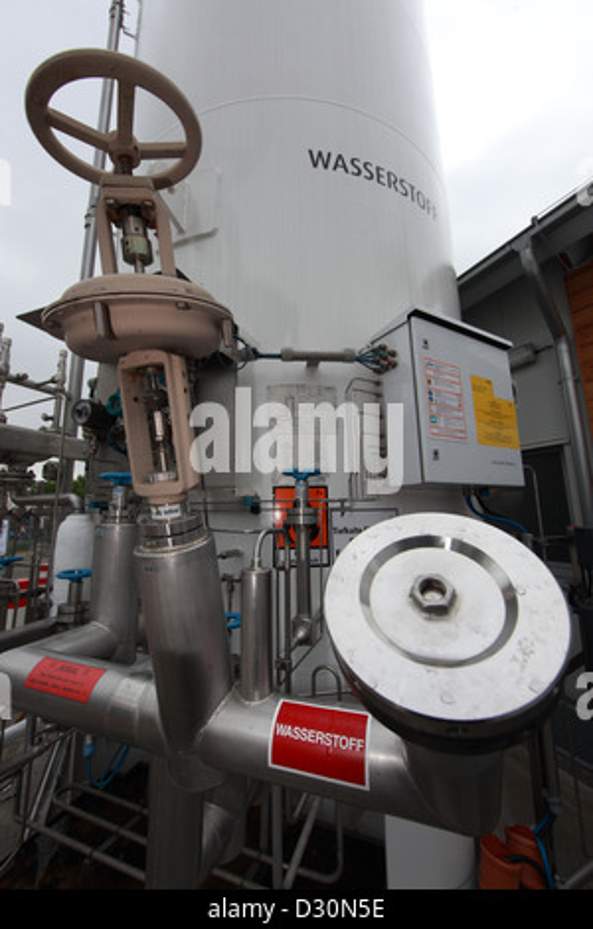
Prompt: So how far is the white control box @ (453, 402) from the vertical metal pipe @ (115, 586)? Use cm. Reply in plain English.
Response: About 118.0 cm apart.

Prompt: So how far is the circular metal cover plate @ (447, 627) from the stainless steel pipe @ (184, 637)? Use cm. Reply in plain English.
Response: About 38.2 cm apart.

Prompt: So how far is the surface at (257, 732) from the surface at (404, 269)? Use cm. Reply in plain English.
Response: About 169.6 cm apart.

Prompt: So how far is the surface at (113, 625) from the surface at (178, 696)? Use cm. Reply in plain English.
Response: About 38.7 cm apart.

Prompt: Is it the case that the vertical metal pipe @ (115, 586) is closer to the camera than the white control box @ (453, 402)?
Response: yes

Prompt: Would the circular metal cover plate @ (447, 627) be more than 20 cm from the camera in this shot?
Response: yes

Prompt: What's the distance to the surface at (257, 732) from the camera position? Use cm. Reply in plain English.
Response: About 68.5 cm from the camera.

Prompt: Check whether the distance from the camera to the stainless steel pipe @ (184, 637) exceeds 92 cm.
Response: no

